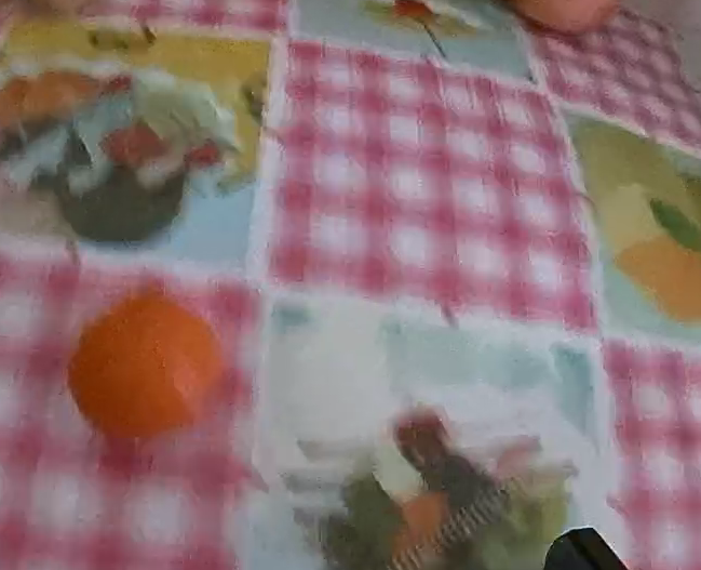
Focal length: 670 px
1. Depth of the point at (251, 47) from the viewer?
The camera is 0.254 m from the point at (251, 47).
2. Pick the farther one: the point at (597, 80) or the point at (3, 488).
The point at (597, 80) sits farther back.
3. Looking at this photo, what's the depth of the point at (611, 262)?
0.243 m or so.
